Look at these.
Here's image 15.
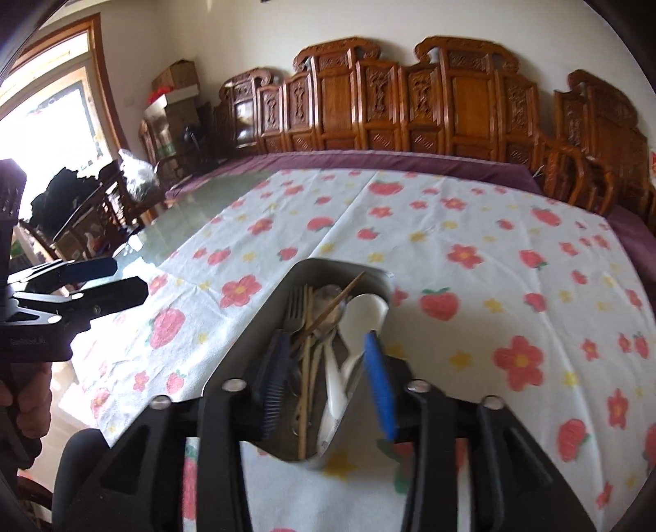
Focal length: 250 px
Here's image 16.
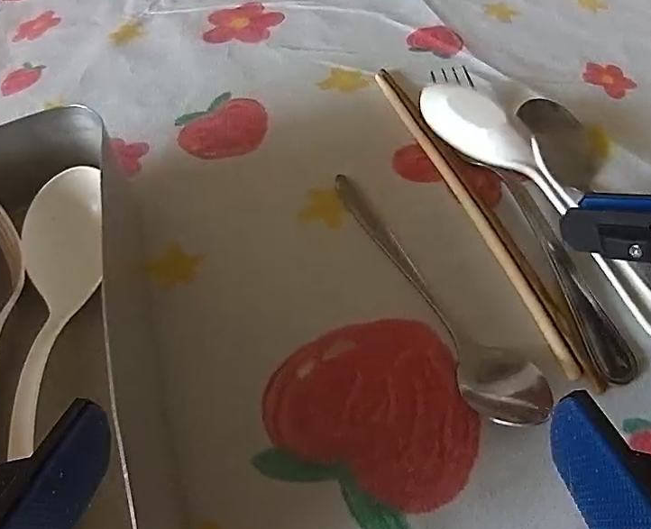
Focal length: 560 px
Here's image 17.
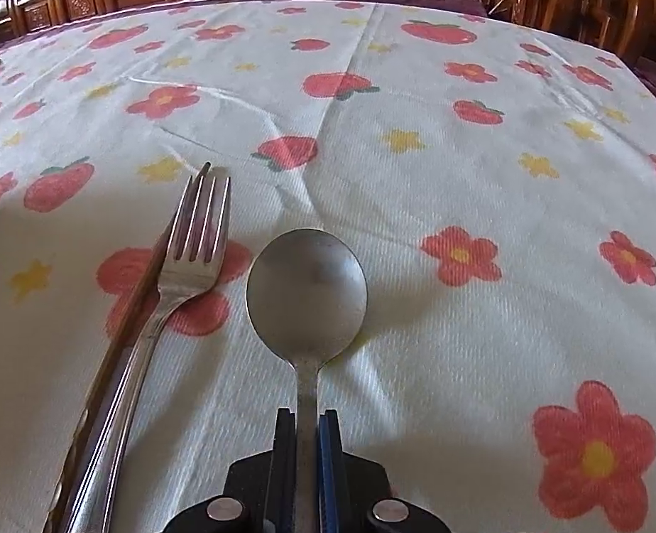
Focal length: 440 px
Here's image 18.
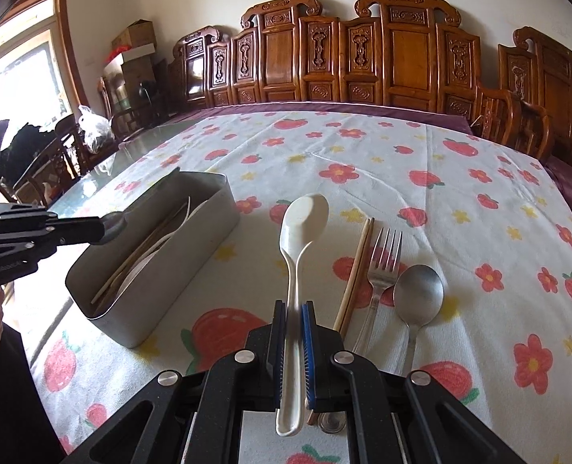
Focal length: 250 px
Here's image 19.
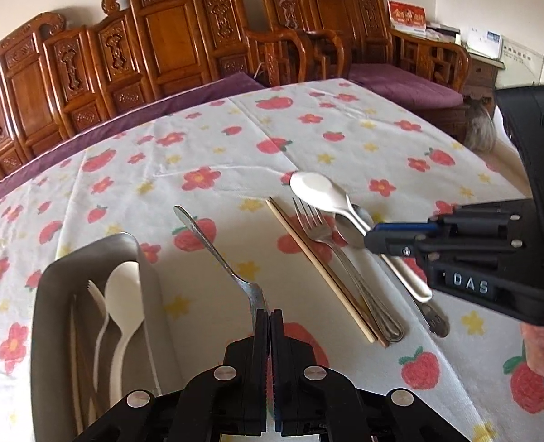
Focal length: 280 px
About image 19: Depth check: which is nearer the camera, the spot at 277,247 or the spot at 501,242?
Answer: Checking the spot at 277,247 against the spot at 501,242, the one with less depth is the spot at 501,242.
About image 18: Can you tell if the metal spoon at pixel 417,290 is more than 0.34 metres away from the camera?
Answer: Nope.
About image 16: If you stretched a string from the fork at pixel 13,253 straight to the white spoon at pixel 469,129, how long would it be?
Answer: Measured point to point, the fork at pixel 13,253 and the white spoon at pixel 469,129 are 0.216 metres apart.
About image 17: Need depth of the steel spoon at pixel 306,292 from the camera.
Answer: The distance from the camera to the steel spoon at pixel 306,292 is 0.153 metres.
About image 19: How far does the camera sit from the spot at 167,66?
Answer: The image puts the spot at 167,66 at a depth of 1.040 metres.
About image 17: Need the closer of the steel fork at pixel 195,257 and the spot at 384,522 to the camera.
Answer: Between the steel fork at pixel 195,257 and the spot at 384,522, the one that comes first in depth is the spot at 384,522.
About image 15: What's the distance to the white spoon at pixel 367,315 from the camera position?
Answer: The white spoon at pixel 367,315 has a depth from the camera of 0.266 metres.
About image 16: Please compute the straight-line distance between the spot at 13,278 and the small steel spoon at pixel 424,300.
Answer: The Euclidean distance from the spot at 13,278 to the small steel spoon at pixel 424,300 measures 0.190 metres.
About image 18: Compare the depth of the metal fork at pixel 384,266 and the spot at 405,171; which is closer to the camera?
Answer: Of the spot at 405,171 and the metal fork at pixel 384,266, the one nearer the lens is the metal fork at pixel 384,266.
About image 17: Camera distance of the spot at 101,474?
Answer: The camera's distance to the spot at 101,474 comes out to 0.118 metres.
